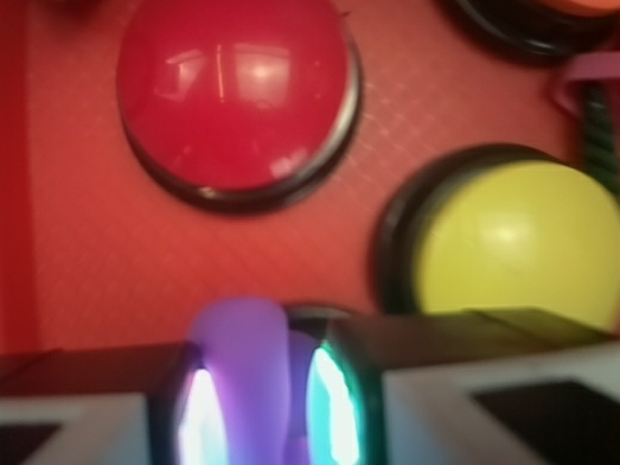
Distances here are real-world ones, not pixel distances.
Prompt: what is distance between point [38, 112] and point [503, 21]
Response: 17.2 cm

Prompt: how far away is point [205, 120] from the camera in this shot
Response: 10.8 cm

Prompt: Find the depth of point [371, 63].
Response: 14.6 cm

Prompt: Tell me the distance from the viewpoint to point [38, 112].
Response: 13.5 cm

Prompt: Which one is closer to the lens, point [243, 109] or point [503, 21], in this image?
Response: point [243, 109]

